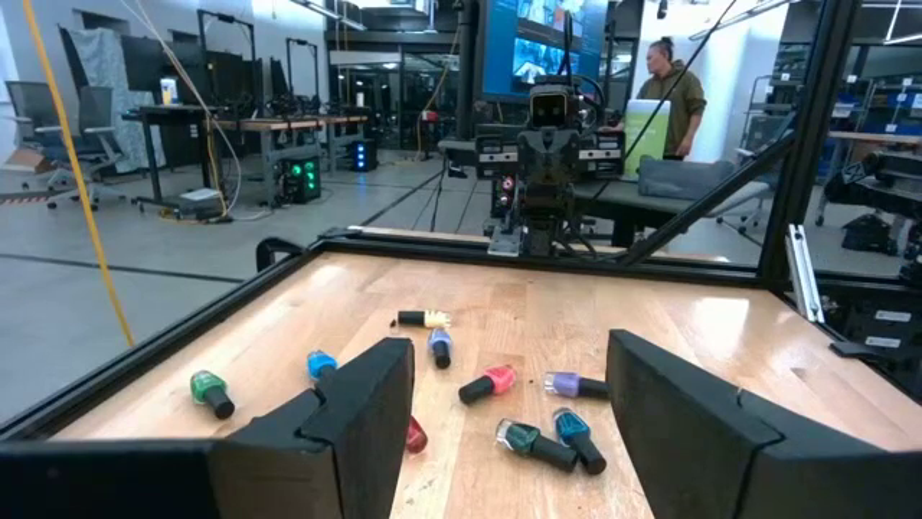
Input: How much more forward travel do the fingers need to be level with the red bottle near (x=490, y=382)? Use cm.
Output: 25.9
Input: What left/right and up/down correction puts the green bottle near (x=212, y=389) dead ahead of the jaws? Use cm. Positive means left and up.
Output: [+21.9, -17.2]
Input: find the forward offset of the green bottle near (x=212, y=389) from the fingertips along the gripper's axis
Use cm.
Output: 22.6
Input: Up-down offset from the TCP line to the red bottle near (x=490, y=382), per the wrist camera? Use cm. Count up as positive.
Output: -18.5
